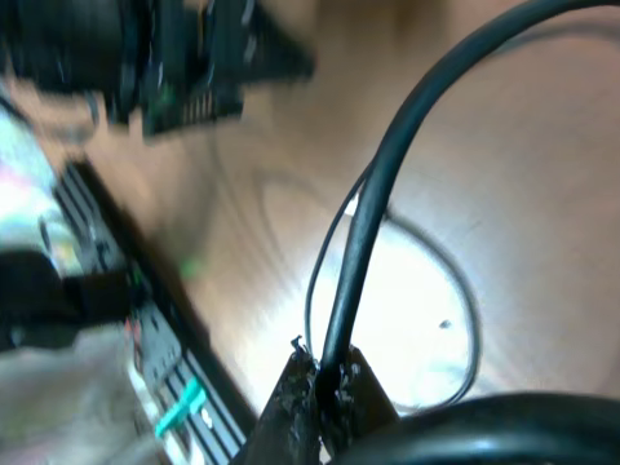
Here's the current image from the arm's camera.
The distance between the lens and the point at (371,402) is 6.9 cm.
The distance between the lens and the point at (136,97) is 23.3 cm.
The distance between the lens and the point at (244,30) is 22.1 cm.
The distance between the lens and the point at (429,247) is 30.4 cm.
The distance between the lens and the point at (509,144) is 27.4 cm.
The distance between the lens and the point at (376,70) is 32.3 cm.
